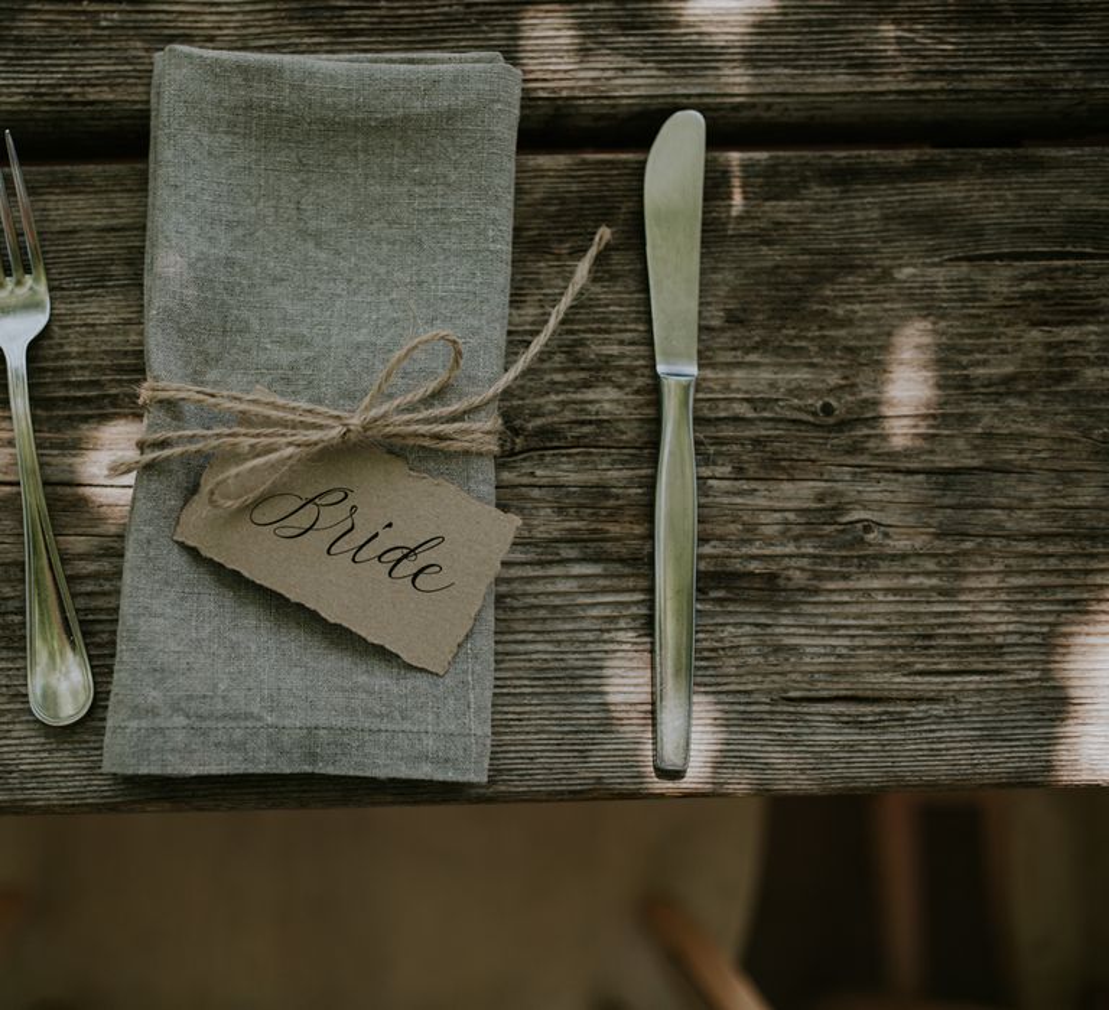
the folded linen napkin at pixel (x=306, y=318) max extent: 9.2 in
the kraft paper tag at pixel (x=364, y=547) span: 3.9 in
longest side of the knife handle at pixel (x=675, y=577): 5.2 in
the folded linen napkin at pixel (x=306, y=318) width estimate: 4.2 in
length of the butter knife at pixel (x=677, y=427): 8.8 in
